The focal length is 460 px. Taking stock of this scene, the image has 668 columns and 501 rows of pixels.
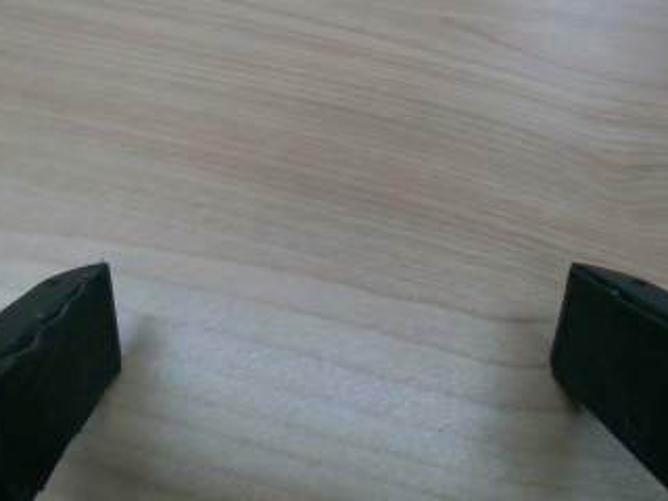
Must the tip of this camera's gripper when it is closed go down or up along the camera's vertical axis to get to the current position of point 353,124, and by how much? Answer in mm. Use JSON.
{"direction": "up", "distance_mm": 41}

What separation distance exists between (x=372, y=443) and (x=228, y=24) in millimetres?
129

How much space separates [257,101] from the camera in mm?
128

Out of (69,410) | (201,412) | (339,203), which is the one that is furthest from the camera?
(339,203)

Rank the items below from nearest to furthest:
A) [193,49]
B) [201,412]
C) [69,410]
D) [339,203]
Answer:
[69,410], [201,412], [339,203], [193,49]

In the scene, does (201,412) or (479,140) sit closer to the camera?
(201,412)

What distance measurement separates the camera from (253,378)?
0.093 metres

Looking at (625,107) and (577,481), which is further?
(625,107)

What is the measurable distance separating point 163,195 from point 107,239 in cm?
1.7

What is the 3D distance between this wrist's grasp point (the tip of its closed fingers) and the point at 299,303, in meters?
0.014

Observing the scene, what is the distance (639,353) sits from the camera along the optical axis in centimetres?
7.0

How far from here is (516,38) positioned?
14.8 centimetres

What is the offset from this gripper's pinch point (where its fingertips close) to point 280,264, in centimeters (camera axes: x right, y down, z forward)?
(-1.2, -0.3, -0.7)

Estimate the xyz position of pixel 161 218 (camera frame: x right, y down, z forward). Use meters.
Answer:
(-0.042, -0.008, 0.108)

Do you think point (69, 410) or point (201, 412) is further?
point (201, 412)

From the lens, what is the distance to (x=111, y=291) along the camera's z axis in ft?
0.254

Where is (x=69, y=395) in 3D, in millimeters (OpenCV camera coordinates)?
(-40, 22, 65)

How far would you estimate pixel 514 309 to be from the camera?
0.345 feet

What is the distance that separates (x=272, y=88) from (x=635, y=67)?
0.110 m

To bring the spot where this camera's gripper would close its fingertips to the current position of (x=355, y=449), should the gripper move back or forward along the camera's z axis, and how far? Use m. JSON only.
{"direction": "back", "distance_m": 0.024}

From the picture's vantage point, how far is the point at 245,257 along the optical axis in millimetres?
105

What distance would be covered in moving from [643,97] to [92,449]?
16.9cm

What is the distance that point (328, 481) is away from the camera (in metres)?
0.086

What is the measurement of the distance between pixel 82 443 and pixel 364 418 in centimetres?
5.6

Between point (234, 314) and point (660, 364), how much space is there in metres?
0.075

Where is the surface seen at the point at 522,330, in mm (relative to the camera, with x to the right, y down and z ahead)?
(41, 18, 103)

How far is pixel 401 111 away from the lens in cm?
13.0
